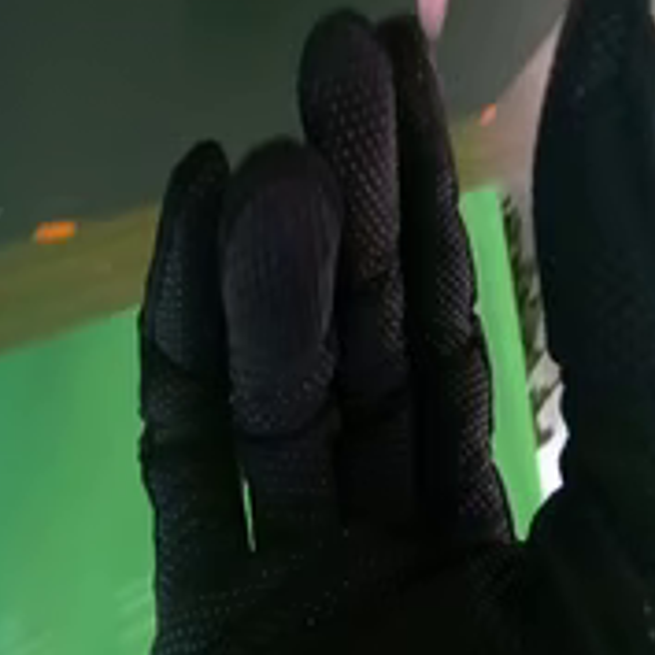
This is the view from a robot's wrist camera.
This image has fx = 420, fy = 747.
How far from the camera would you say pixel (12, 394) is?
0.348 m.
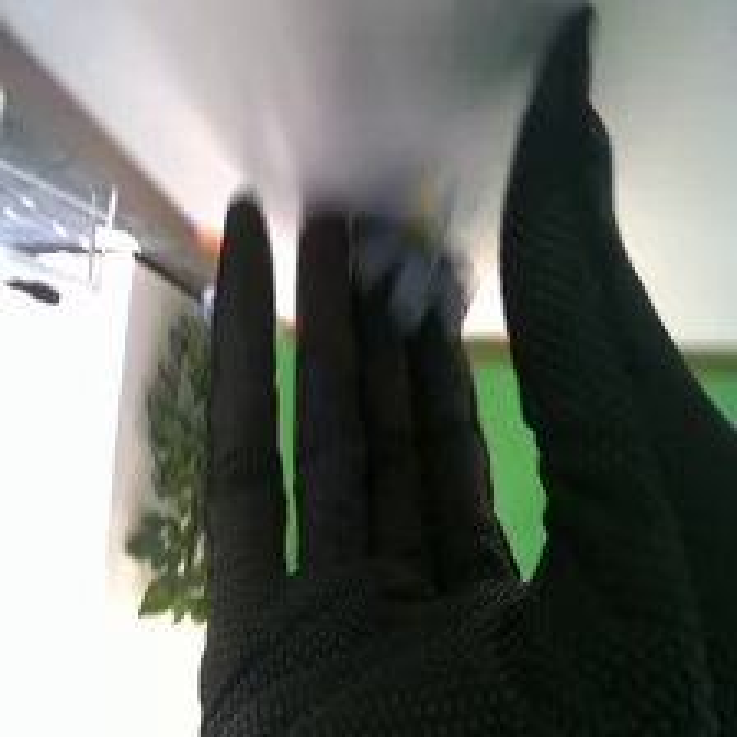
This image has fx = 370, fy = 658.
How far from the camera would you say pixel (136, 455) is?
2.500 m.
